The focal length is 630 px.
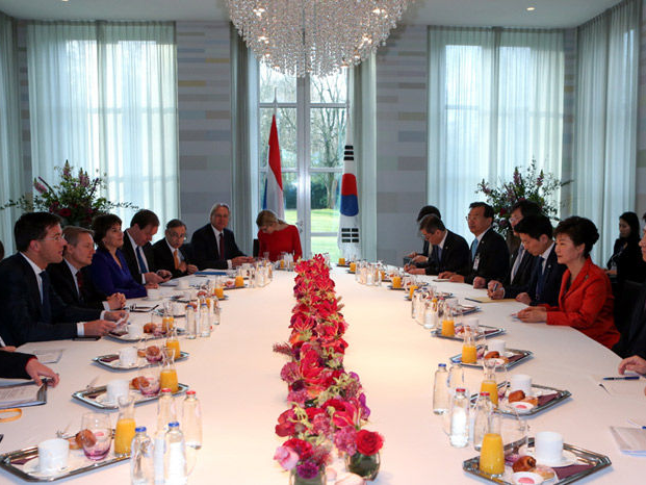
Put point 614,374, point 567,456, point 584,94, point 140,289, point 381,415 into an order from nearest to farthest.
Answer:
1. point 567,456
2. point 381,415
3. point 614,374
4. point 140,289
5. point 584,94

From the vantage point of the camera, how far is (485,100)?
892 cm

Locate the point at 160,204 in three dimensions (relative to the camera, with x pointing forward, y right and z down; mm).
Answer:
(8635, -2250, -526)

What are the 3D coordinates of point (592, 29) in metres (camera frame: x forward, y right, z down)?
(8.49, 3.62, -2.86)

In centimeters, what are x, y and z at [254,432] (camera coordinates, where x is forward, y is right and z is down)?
(192, -21, 58)

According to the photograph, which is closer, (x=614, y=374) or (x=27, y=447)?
(x=27, y=447)

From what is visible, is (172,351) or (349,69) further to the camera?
(349,69)

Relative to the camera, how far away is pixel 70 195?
6.77 m

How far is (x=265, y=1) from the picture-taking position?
475 centimetres

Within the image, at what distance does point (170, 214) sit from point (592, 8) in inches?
242

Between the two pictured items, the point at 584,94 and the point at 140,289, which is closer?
the point at 140,289

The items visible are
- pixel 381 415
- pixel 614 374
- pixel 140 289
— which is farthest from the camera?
pixel 140 289

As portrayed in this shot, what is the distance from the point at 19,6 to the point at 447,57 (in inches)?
223

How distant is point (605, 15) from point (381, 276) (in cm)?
537

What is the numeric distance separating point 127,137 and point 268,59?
149 inches

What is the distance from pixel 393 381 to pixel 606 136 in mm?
6859

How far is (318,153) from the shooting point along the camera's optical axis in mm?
9180

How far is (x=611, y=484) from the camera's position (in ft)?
5.20

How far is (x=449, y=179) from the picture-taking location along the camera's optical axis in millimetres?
8938

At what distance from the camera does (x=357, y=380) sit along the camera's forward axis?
5.75 ft

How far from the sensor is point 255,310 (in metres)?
4.02

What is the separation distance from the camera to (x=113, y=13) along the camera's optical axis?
26.1ft

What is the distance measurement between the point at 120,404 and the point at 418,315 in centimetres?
221
